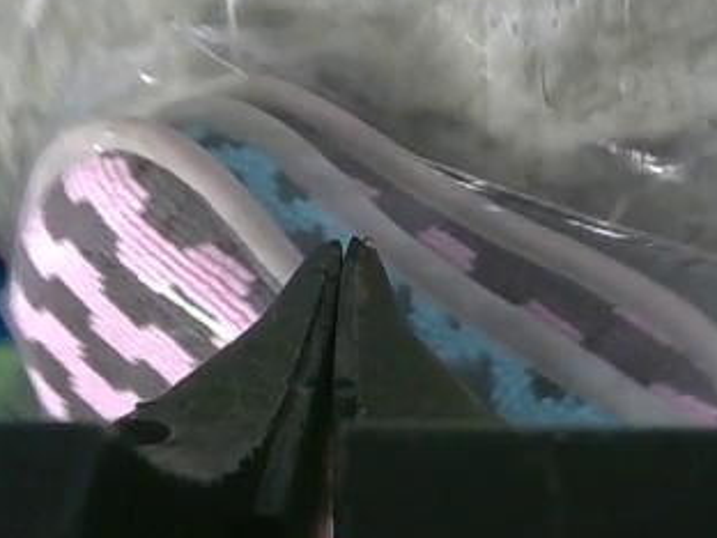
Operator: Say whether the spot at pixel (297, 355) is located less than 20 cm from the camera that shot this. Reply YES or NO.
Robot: YES
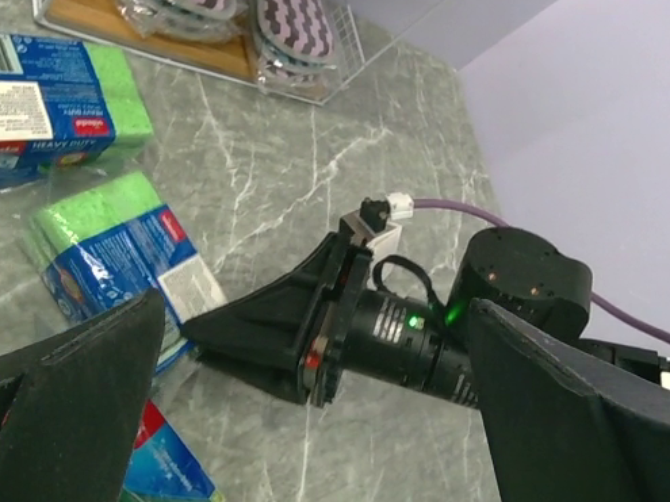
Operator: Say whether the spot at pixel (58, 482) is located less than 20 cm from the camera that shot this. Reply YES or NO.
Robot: YES
